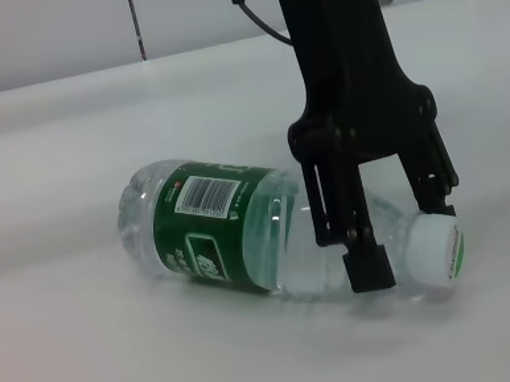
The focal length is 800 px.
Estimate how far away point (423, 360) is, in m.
0.35
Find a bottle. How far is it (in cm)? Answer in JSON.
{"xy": [226, 225], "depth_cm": 38.7}
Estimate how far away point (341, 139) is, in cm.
33.6
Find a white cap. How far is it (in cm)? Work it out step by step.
Position in the image: (437, 245)
Edges: (434, 214), (434, 286)
Apparent size = 286 - 214 = 72 px
Real size: about 3.2 cm
Depth = focal length * real size / apparent size = 800 * 3.2 / 72 = 35.6 cm
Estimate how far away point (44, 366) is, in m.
0.38
